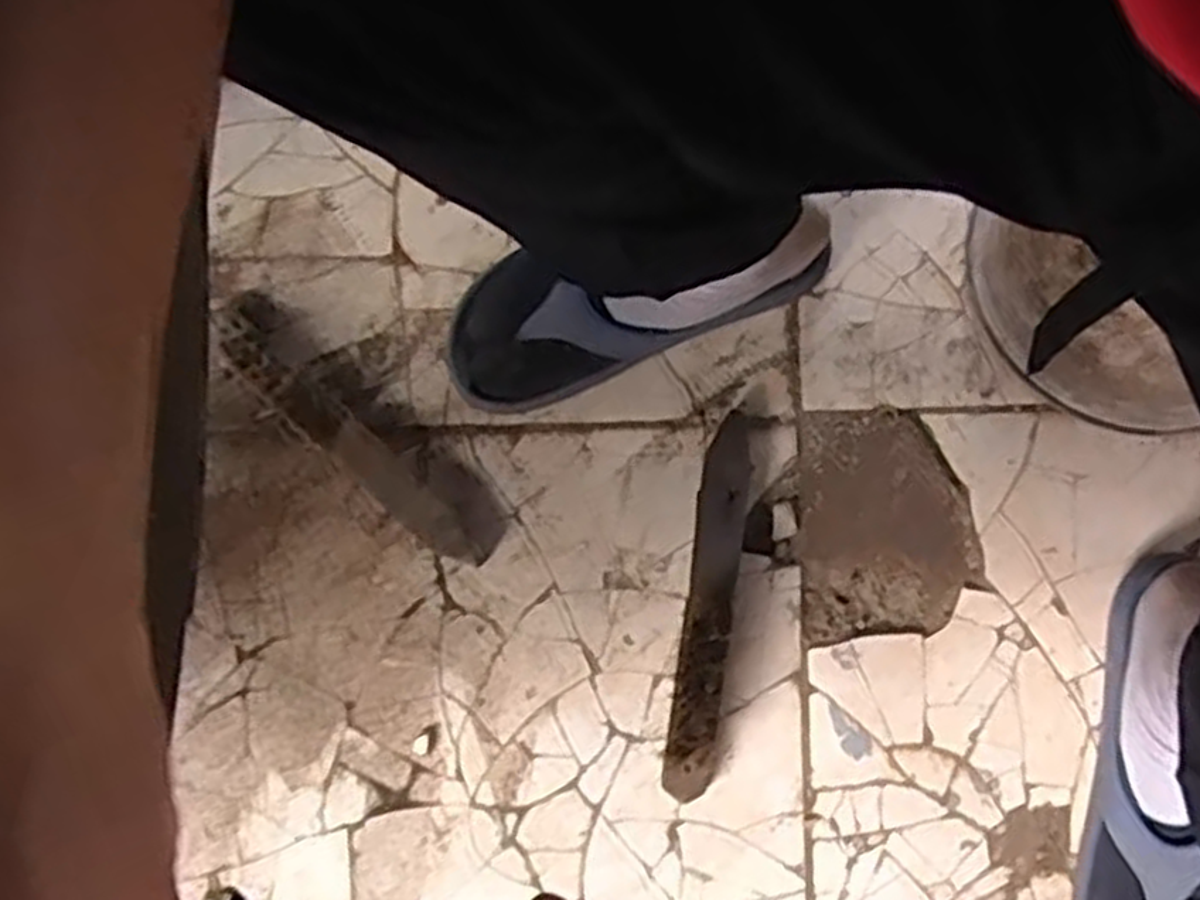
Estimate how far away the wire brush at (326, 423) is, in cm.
68.4
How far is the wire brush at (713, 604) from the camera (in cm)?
64.8
